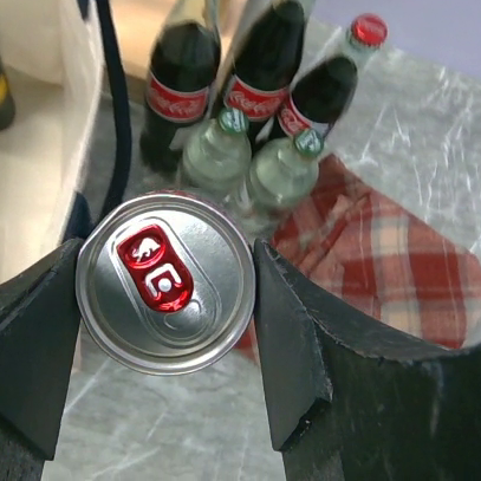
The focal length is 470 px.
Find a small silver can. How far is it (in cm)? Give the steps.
Location: (166, 277)
Opposite edges: (103, 221), (230, 348)
Span in the image = √((230 - 103)² + (348 - 221)²) = 180 px
Actual span ≈ 5.0 cm
Depth = focal length · actual span / span in the image = 470 · 5.0 / 180 = 13.1 cm
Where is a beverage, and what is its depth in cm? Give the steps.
Location: (187, 54)
Opposite edges: (154, 49), (218, 66)
Span in the image = √((218 - 154)² + (66 - 49)²) = 66 px
Actual span ≈ 5.4 cm
Depth = focal length · actual span / span in the image = 470 · 5.4 / 66 = 38.5 cm
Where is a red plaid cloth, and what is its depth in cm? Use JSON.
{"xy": [349, 238], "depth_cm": 51.4}
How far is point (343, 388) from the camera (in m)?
0.06
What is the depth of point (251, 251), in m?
0.13
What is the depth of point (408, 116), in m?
0.63
